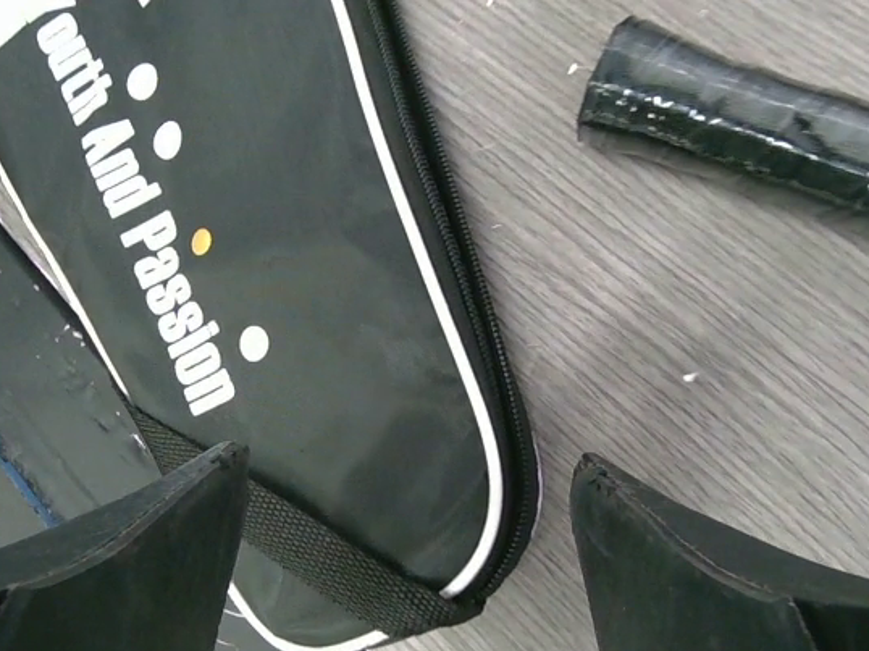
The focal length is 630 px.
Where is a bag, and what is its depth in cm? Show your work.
Location: (226, 173)
Opposite edges: (101, 354), (452, 179)
Size in pixels = √((452 − 101)² + (354 − 179)²) = 392 px
Physical size ≈ 12.7 cm
Distance = focal length × physical size ÷ size in pixels = 630 × 12.7 ÷ 392 = 20.4 cm
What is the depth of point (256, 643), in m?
0.210
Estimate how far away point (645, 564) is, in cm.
10.1
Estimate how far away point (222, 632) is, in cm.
21.4
